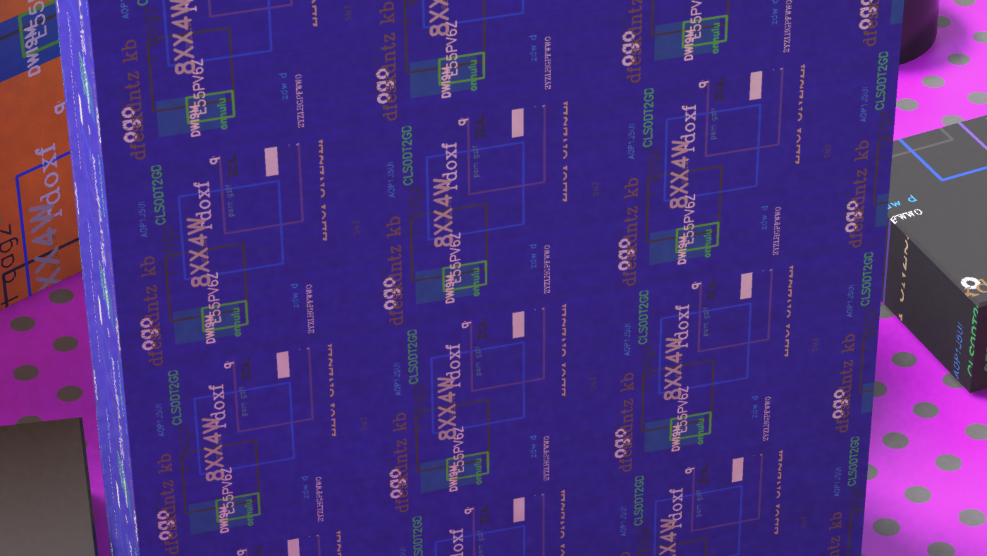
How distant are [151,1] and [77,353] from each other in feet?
0.813

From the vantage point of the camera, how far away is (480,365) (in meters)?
0.697

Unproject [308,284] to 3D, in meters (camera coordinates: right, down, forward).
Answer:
(-0.038, 0.001, 0.672)

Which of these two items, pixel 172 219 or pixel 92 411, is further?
pixel 92 411

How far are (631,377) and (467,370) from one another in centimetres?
3.8

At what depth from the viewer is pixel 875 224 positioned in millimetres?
704

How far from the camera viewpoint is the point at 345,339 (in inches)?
26.89

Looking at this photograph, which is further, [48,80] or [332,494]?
[48,80]

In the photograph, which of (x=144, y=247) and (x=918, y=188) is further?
(x=918, y=188)

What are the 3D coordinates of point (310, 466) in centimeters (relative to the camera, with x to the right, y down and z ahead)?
(-3.9, 4.1, 70.0)

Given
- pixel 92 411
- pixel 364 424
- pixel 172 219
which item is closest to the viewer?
pixel 172 219

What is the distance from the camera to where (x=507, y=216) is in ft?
2.218

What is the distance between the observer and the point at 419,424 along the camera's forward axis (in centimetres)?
70.2

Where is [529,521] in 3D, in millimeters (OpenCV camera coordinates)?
(8, 54, 726)

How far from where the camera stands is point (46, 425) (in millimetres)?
792

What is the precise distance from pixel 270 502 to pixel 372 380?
0.037m

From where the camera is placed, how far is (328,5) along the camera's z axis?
2.084ft

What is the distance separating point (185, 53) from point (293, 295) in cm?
6.5

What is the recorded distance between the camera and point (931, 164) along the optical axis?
0.874m

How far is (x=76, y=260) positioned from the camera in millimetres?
882

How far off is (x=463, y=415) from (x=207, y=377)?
0.194ft

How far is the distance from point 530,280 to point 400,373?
0.034m

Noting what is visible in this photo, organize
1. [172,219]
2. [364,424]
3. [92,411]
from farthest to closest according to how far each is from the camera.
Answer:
[92,411]
[364,424]
[172,219]
